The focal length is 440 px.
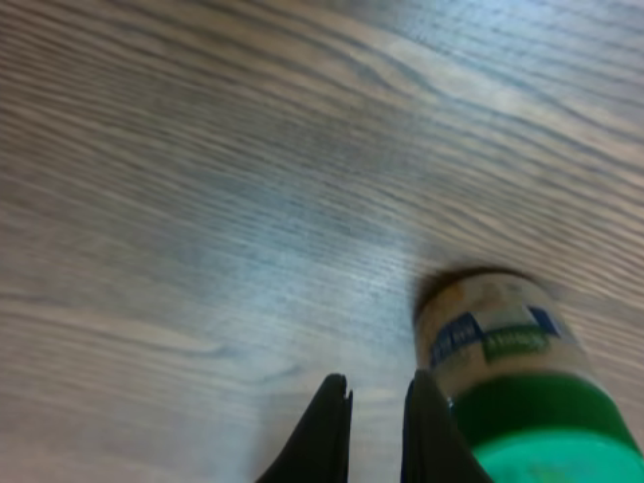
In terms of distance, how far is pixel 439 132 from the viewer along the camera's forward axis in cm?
16.1

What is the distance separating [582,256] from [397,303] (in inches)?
3.30

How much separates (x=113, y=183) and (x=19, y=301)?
0.092 m

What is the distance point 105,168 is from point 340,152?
9.6cm

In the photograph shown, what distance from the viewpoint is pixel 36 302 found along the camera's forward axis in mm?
224

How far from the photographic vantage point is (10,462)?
11.73 inches

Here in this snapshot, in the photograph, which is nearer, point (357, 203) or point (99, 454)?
point (357, 203)

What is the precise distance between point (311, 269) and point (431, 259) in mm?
53

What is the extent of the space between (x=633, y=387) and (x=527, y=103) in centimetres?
16.7

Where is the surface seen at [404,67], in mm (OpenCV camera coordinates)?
(29, -61, 152)

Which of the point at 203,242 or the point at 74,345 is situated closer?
the point at 203,242

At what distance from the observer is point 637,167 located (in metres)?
0.159

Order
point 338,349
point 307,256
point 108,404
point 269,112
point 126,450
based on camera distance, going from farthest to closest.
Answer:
point 126,450
point 108,404
point 338,349
point 307,256
point 269,112

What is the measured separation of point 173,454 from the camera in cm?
27.8

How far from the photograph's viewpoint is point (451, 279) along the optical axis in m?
0.193

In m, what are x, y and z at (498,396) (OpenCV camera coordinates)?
(0.055, 0.048, 0.131)

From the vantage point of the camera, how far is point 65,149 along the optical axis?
18.1cm

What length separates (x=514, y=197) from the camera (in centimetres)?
17.1

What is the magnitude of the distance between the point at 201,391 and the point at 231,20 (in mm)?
188

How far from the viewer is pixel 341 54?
152mm

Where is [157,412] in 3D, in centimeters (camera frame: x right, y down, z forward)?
(-9.5, 9.9, 25.9)

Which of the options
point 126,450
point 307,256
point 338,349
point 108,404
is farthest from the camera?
point 126,450

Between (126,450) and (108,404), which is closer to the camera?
(108,404)
